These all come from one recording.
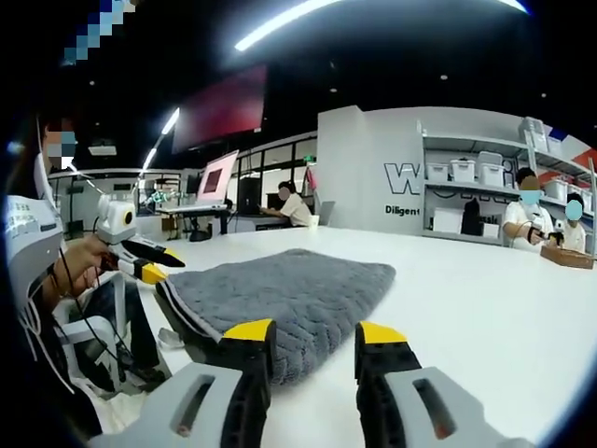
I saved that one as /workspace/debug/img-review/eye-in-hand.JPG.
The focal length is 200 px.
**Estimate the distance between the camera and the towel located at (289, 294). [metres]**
0.24

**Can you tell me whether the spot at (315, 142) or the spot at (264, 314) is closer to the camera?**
spot at (264, 314)

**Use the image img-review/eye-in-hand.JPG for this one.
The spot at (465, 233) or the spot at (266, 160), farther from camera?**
spot at (266, 160)

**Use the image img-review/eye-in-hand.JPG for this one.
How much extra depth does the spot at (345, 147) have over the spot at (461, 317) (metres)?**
2.63

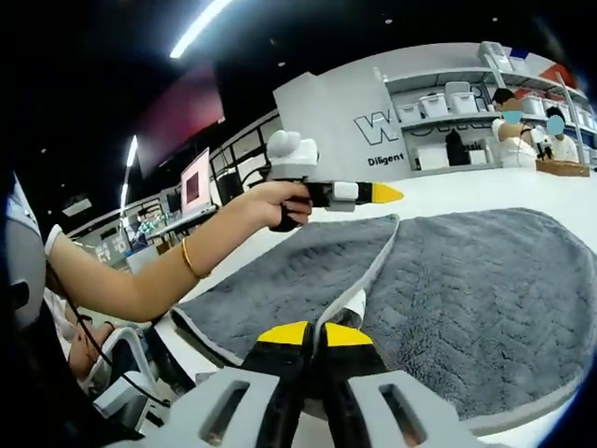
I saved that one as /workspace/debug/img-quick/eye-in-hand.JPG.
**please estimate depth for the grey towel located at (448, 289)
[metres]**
0.13

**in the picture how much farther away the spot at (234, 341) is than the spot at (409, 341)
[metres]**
0.04

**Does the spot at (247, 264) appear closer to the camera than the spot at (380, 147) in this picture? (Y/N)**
Y

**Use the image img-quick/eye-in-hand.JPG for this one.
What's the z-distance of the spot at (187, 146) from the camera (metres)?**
0.65

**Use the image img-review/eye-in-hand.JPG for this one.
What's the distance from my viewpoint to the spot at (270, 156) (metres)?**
4.62

